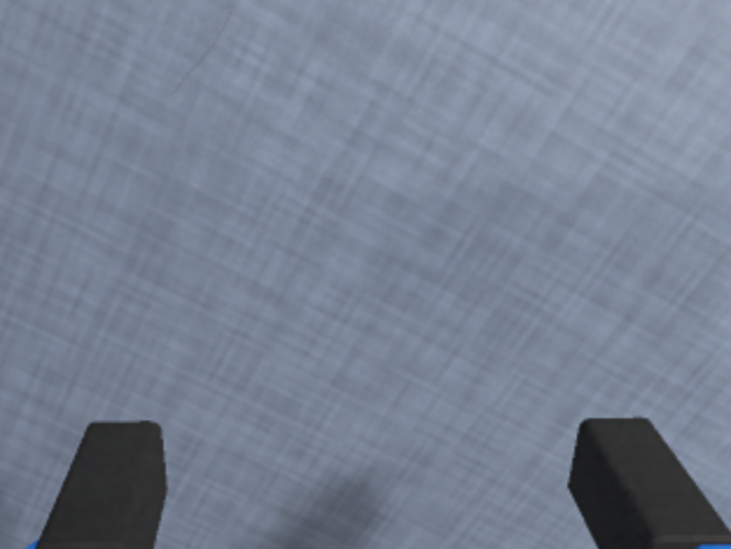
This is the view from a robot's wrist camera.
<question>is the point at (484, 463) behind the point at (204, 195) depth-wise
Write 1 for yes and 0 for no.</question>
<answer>1</answer>
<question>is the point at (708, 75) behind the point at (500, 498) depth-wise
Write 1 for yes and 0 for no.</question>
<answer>0</answer>
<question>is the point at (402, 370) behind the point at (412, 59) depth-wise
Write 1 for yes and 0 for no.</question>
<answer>1</answer>
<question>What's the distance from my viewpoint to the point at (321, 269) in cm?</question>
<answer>13.3 cm</answer>
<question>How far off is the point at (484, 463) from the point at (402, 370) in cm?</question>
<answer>2.7 cm</answer>
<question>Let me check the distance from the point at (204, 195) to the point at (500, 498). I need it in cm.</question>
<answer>8.4 cm</answer>
